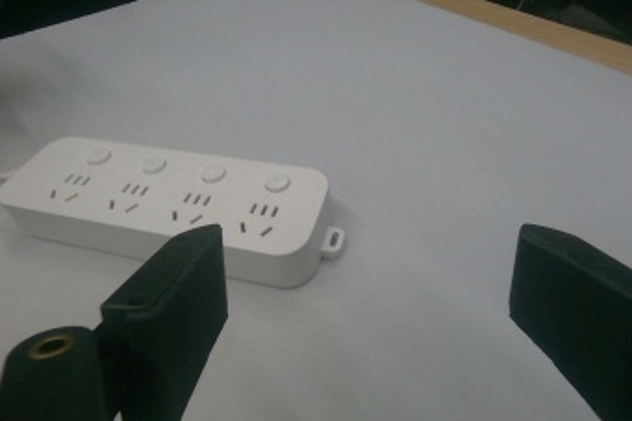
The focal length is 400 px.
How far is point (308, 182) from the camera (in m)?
0.24
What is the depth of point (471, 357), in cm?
19.9
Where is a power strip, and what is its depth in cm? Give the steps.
Position in the image: (102, 195)
Endpoints: (1, 188), (343, 234)
Size in the image = sqrt((343 - 1)**2 + (234 - 188)**2) = 345 px
True size ~ 21.7 cm
Depth = focal length * true size / size in the image = 400 * 21.7 / 345 = 25.2 cm
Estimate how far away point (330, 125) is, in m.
0.33
